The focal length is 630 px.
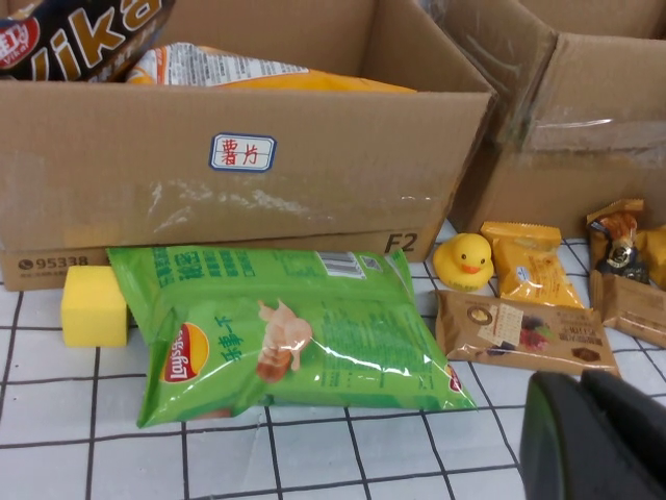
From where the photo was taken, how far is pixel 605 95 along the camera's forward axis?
1.487 ft

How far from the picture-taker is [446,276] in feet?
1.59

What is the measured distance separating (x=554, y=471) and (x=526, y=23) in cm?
39.8

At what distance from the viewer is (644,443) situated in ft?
0.29

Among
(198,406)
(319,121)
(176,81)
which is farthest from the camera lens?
(176,81)

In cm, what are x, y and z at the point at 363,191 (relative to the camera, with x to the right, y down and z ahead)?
(2.4, -4.6, 42.9)

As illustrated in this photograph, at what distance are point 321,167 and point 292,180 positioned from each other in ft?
0.07

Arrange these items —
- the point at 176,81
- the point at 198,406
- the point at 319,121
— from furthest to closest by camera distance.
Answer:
the point at 176,81
the point at 319,121
the point at 198,406

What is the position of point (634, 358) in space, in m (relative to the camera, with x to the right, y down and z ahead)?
(0.230, 0.076, 0.478)

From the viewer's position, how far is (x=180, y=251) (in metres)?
0.39

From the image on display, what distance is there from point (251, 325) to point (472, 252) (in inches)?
8.01

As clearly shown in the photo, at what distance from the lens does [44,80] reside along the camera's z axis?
33.8 cm

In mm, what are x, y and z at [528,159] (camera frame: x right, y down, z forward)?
(152, -75, 481)

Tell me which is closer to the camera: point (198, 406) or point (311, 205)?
point (198, 406)

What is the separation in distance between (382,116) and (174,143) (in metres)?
0.13

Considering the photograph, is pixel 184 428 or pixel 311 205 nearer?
pixel 184 428

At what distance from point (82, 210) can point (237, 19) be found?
0.808ft

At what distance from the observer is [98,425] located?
353 millimetres

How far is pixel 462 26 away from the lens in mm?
498

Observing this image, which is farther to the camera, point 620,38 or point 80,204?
point 620,38

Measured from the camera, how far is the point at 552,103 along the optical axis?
17.41 inches

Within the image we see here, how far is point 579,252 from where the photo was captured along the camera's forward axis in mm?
555

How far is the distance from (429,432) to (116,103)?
0.863ft
